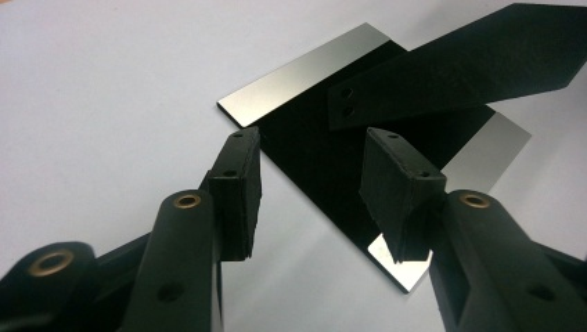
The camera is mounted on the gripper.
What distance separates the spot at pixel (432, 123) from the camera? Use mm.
Around 216 mm
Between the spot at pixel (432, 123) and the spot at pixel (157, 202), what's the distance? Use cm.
Around 18.9 cm
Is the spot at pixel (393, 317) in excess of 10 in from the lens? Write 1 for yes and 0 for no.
0
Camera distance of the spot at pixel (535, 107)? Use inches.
Around 9.6 in
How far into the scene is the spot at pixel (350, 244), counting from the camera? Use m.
Around 0.163 m
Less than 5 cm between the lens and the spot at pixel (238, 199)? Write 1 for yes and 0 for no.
0
